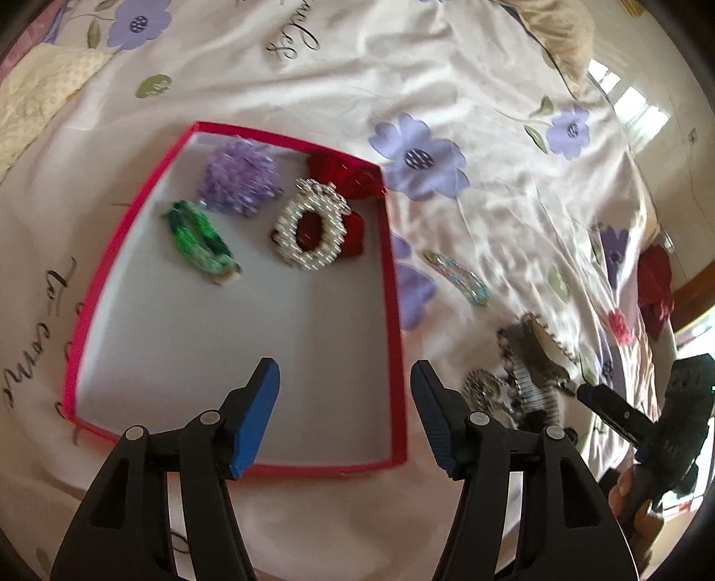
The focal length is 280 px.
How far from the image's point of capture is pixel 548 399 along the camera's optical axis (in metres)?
0.232

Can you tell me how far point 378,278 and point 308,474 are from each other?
0.161 metres

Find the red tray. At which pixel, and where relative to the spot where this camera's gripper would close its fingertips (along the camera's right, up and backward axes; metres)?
(393, 313), offset (0.036, 0.020, -0.072)

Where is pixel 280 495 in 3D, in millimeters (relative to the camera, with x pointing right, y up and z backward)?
(-36, -111, -120)

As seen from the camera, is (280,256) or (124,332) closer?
(124,332)

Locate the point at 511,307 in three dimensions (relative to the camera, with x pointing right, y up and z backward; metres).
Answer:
(0.195, -0.016, -0.280)

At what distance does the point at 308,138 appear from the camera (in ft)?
0.917

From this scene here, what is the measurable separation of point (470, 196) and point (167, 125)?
408 mm

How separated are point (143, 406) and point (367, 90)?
453mm

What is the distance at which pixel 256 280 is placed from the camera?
0.638 ft

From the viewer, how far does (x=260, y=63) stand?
0.277 metres

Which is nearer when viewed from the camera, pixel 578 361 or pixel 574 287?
pixel 578 361

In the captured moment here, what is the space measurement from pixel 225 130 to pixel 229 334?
0.211 m

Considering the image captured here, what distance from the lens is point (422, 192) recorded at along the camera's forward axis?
331 millimetres

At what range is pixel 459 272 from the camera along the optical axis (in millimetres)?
281

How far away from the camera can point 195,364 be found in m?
0.152

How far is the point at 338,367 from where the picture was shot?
18.5cm

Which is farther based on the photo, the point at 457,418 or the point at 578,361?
the point at 578,361
